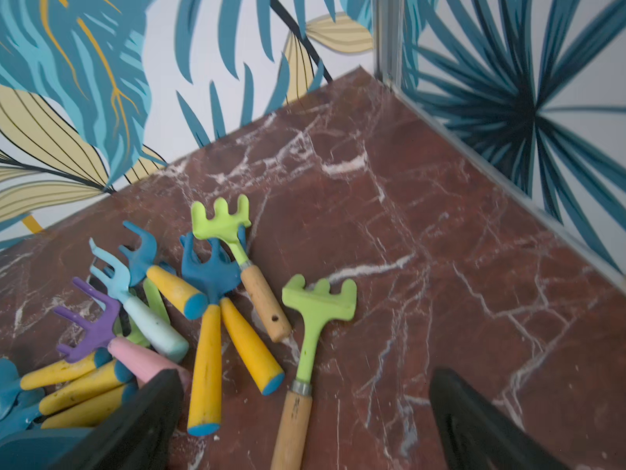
(1) If sunlight bounced off a mirror at the pink handle located at x=144, y=363 and landed on the wooden handle located at x=275, y=322, which way in the frame would the reflected light travel, right or left?
Solution: right
(2) To make space for a caption beside the pink handle located at x=144, y=363, away from the wooden handle located at x=275, y=322, should the image be padded on the right or left edge?
Solution: left
